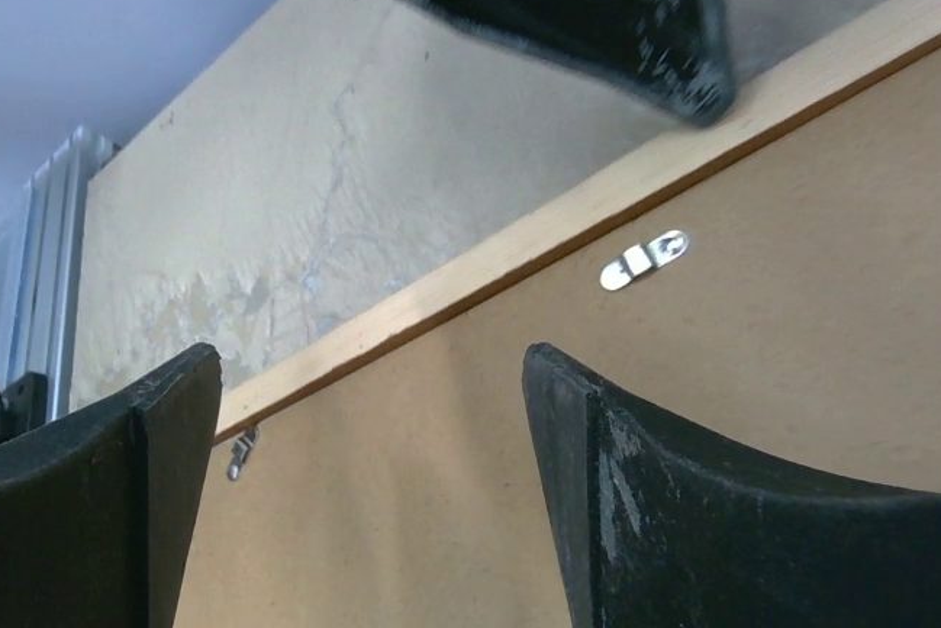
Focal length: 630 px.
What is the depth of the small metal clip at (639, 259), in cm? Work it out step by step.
Actual size: about 2.5 cm
Edges: (601, 281), (685, 235)
Size in the image = sqrt((685 - 601)^2 + (281 - 235)^2) = 96 px
Depth = focal length * actual size / size in the image = 630 * 2.5 / 96 = 16.4 cm
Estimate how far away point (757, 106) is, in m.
0.160
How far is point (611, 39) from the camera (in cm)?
14.7
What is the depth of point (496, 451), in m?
0.187
